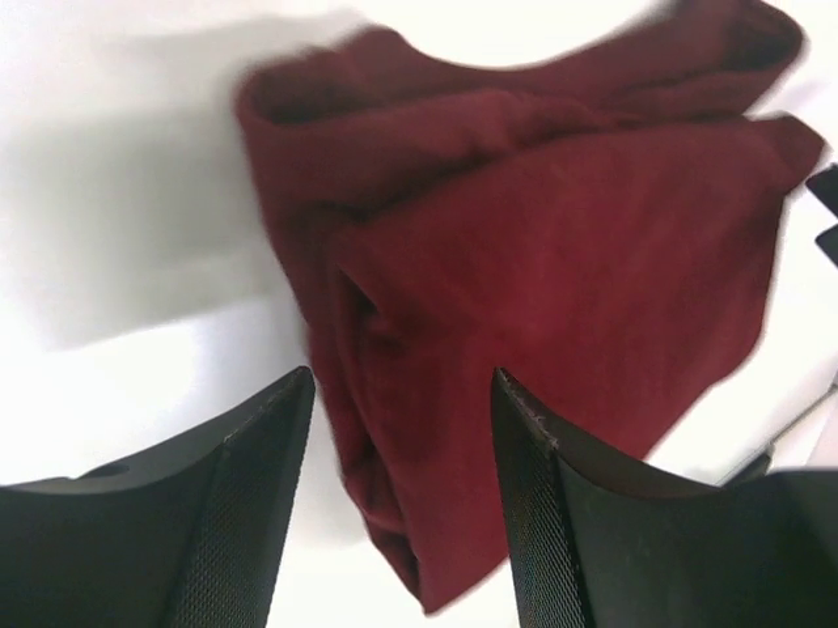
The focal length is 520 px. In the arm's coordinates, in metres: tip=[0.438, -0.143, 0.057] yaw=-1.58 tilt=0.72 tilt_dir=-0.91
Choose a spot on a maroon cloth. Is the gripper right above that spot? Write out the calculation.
Maroon cloth: pixel (563, 221)
Spot straight below the gripper: (367, 350)
Gap right in the picture ≈ 0.080 m
Gap up in the picture ≈ 0.031 m
Picture right, in the arm's axes = (cos(yaw), sin(yaw)) = (cos(-1.58), sin(-1.58)) = (-0.009, -1.000)
Picture up, in the arm's axes = (-sin(yaw), cos(yaw)) = (1.000, -0.009)
Move = gap right * picture right + gap up * picture up = 0.080 * (-0.009, -1.000) + 0.031 * (1.000, -0.009) = (0.030, -0.080) m
Goal = tip + move = (0.438, -0.143) + (0.030, -0.080) = (0.468, -0.223) m
Length of the move = sqrt(0.030^2 + (-0.080)^2) = 0.085 m
Lined up (within 0.02 m)? 0.085 >= 0.02, so no
